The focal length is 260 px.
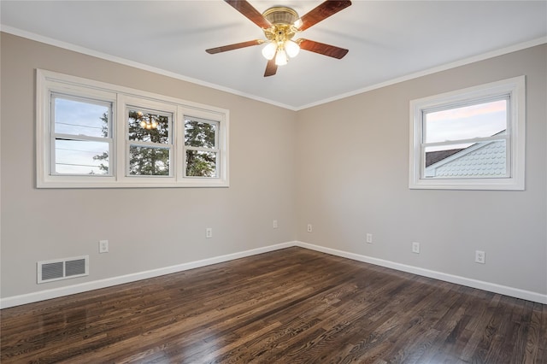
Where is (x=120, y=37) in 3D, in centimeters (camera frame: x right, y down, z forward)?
(-151, -144, 262)

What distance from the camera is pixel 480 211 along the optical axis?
9.64 feet

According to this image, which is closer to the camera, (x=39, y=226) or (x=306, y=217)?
(x=39, y=226)

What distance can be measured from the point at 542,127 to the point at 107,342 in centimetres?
426

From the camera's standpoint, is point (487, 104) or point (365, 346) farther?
point (487, 104)

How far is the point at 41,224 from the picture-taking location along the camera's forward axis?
261cm

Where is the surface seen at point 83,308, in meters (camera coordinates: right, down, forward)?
(-1.77, 1.17, 2.45)

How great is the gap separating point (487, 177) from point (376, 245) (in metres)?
1.59

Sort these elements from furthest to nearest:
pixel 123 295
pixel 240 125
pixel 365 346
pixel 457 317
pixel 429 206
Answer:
pixel 240 125, pixel 429 206, pixel 123 295, pixel 457 317, pixel 365 346

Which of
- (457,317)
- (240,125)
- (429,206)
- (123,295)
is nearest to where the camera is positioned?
(457,317)

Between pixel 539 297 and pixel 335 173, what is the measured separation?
270 cm

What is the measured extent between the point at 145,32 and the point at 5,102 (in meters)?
1.44

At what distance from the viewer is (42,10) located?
7.26ft

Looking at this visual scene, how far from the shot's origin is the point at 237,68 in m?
3.30

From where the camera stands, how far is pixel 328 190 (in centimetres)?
446

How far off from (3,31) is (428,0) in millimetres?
3709

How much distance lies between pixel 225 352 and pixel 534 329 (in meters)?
2.45

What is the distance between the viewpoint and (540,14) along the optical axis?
221cm

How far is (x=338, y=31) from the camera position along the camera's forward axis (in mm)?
2479

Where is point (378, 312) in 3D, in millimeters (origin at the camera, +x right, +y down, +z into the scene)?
(956, 1190, 2406)

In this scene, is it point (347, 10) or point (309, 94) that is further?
point (309, 94)

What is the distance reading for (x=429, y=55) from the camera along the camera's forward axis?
2953 mm

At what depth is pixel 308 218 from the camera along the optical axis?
4797mm
